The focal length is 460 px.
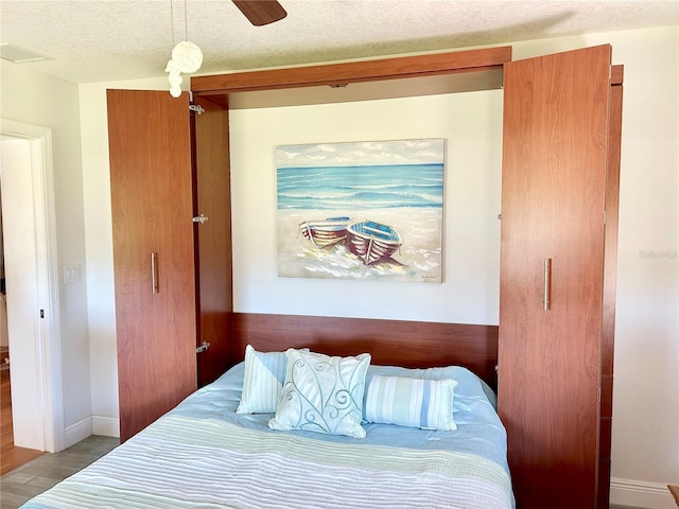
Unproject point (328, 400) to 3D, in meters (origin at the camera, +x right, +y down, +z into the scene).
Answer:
(-0.05, 0.65, 2.04)

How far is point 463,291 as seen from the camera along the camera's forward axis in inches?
104

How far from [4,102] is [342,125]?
2014 mm

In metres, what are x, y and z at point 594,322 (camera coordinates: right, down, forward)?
(1.13, 0.30, 2.03)

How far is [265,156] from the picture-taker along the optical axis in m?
2.93

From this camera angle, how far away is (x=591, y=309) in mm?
2031

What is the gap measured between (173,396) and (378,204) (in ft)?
5.34

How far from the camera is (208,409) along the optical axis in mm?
2244

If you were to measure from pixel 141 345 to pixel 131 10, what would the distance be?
1742 millimetres

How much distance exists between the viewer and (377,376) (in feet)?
7.26

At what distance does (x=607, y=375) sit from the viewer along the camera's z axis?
2314 mm

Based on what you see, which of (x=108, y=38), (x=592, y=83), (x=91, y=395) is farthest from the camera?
(x=91, y=395)

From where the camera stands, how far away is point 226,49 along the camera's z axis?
2.55 meters

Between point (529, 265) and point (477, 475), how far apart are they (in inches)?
37.4

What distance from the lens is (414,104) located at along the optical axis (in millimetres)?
2664

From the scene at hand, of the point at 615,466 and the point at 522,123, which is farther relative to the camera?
the point at 615,466

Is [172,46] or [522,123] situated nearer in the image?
[522,123]

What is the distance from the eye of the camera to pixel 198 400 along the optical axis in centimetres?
235

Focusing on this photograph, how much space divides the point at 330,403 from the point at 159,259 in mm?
1290

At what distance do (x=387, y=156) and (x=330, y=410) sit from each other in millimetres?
1477

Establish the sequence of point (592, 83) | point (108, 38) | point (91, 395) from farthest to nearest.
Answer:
1. point (91, 395)
2. point (108, 38)
3. point (592, 83)

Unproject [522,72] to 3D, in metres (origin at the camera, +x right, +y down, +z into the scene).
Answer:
(0.83, -0.83, 2.08)

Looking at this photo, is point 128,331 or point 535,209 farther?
point 128,331
